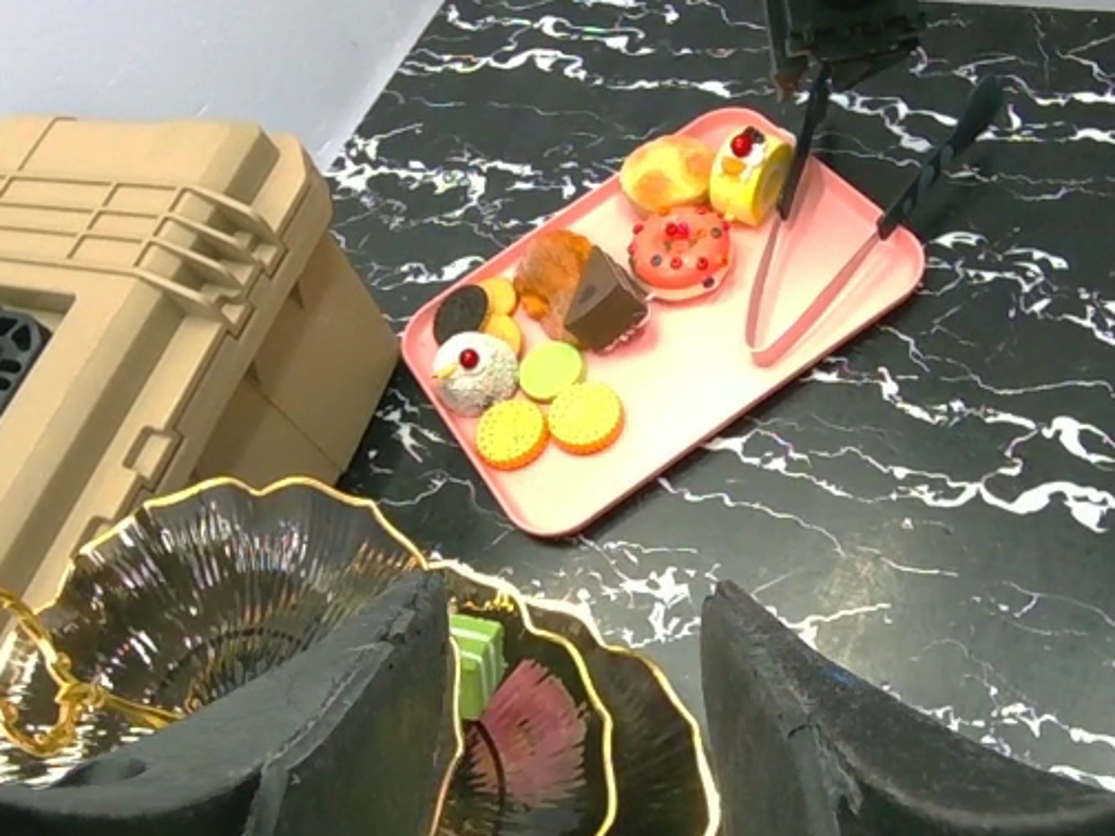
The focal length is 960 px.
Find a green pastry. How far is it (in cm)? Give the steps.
Pixel: (476, 655)
Edge pixels: (476, 616), (484, 713)
Span in pixels = √((484 − 476)² + (713 − 616)²) = 97 px
Real span ≈ 3.9 cm
Distance from the camera = focal length × real span ÷ span in pixels = 960 × 3.9 ÷ 97 = 38.6 cm
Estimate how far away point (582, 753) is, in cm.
37.6
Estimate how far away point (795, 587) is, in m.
0.526
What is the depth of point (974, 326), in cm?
57.0
